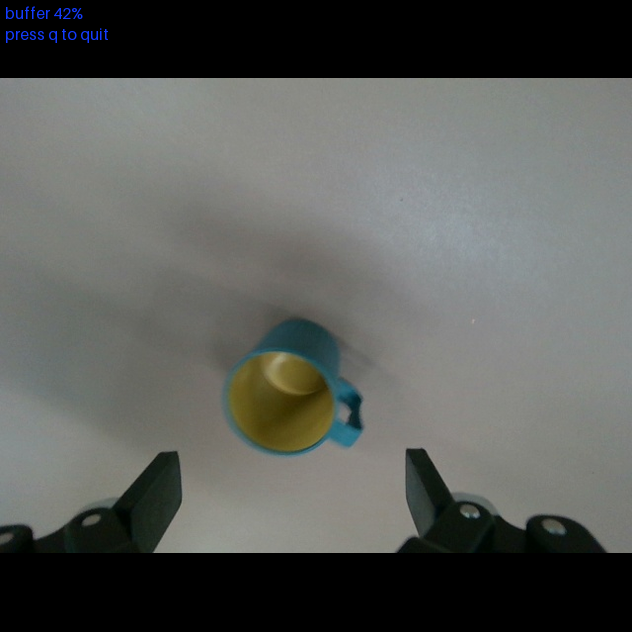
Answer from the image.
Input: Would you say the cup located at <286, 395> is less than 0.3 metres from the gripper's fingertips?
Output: yes
